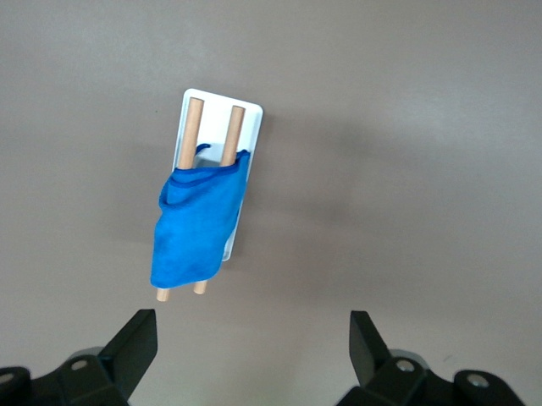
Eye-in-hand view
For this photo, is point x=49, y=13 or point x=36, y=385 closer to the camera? Point x=36, y=385.
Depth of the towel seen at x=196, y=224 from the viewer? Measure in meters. Around 0.362 meters.
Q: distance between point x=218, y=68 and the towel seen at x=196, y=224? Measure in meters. Around 0.217 meters.
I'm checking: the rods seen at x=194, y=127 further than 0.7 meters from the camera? No.
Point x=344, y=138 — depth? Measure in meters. Around 0.476 meters.
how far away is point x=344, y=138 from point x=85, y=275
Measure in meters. Around 0.453 meters.
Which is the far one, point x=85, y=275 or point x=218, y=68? Point x=85, y=275.
